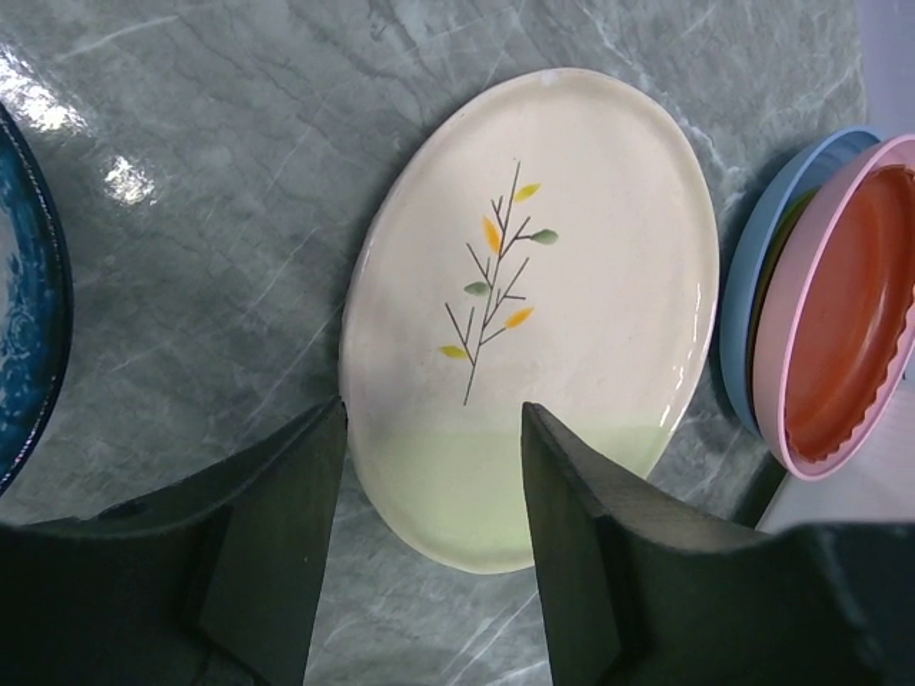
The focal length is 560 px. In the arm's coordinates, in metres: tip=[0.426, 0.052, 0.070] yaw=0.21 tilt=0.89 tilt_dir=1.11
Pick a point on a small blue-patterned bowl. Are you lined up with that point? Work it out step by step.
Small blue-patterned bowl: pixel (36, 285)
Where the gripper would land if lowered vertically: (354, 374)
Gap right in the picture ≈ -0.081 m
Gap up in the picture ≈ 0.040 m
Picture right, in the arm's axes = (cos(yaw), sin(yaw)) = (cos(0.21), sin(0.21)) = (0.978, 0.208)
Picture up, in the arm's axes = (-sin(yaw), cos(yaw)) = (-0.208, 0.978)
Move = gap right · picture right + gap up · picture up = -0.081 · (0.978, 0.208) + 0.040 · (-0.208, 0.978) = (-0.088, 0.022) m
Target = tip + move = (0.426, 0.052) + (-0.088, 0.022) = (0.338, 0.074) m
Distance to move = √((-0.088)² + 0.022²) = 0.091 m
Lined up (within 0.02 m)? 0.091 ≥ 0.02, so no
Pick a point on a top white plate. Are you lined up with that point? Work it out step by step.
Top white plate: pixel (538, 263)
Where the gripper would land if lowered vertically: (354, 374)
Gap right in the picture ≈ 0.081 m
Gap up in the picture ≈ 0.033 m
Picture right, in the arm's axes = (cos(yaw), sin(yaw)) = (cos(0.21), sin(0.21)) = (0.978, 0.208)
Picture up, in the arm's axes = (-sin(yaw), cos(yaw)) = (-0.208, 0.978)
Move = gap right · picture right + gap up · picture up = 0.081 · (0.978, 0.208) + 0.033 · (-0.208, 0.978) = (0.072, 0.049) m
Target = tip + move = (0.426, 0.052) + (0.072, 0.049) = (0.498, 0.101) m
Distance to move = √(0.072² + 0.049²) = 0.087 m
Lined up (within 0.02 m)? 0.087 ≥ 0.02, so no
